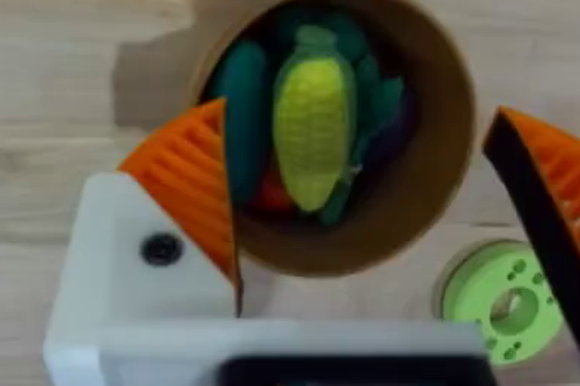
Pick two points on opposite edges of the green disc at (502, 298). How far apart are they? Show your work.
Physical size ≈ 8.5 cm
Endpoints: (461, 262), (550, 340)
Apparent size = √((550 − 461)² + (340 − 262)²) = 118 px
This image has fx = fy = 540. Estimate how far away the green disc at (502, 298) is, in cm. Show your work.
Distance = focal length × physical size / apparent size = 540 × 8.5 / 118 = 38.9 cm
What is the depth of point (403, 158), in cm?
30.0
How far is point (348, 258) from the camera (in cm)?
27.4
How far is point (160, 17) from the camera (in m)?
0.33
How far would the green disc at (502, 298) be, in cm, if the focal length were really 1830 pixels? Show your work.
Distance = focal length × physical size / apparent size = 1830 × 8.5 / 118 = 131.8 cm
